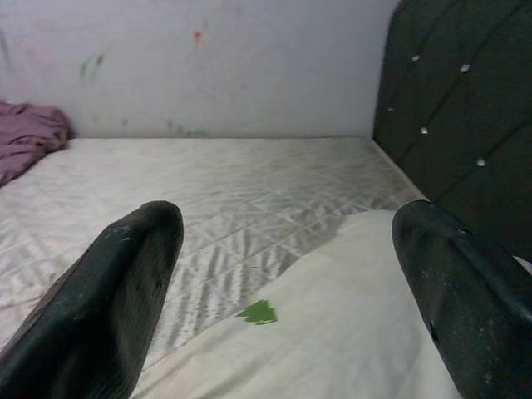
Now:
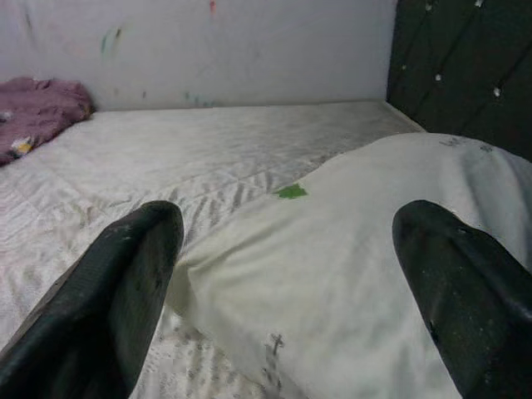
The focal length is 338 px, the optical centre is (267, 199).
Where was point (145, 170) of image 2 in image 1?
hidden
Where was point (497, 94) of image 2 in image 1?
[481, 164]
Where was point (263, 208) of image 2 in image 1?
[228, 336]
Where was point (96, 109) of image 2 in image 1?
[73, 135]
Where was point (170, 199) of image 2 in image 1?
hidden
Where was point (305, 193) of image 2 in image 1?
[274, 316]
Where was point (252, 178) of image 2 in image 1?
[229, 239]
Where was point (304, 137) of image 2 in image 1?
[287, 184]
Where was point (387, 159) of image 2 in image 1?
[365, 268]
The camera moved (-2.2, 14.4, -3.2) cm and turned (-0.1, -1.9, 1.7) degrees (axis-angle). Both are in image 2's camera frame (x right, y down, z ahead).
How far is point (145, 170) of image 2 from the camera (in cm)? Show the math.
Same point in image 1: hidden, so can't triangulate
Estimated depth ≈ 88.1 cm
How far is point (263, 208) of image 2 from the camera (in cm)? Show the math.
Same point in image 1: (228, 336)
Lens distortion: small
Without the rotation = (228, 336) rotated by (0.1, 1.9, -1.7) degrees = (243, 336)
Disparity in y = 336 − 208 = 128 px
Pixels from centre = 336 − 199 = 137 px
Depth = (focal length × move down − pixels from centre × move ahead) ÷ disparity = (338 × 14.4 − 137 × (-3.2)) ÷ 128 = (4867.2 − (-438.4)) ÷ 128 = 5305.6 ÷ 128 = 41.5 cm
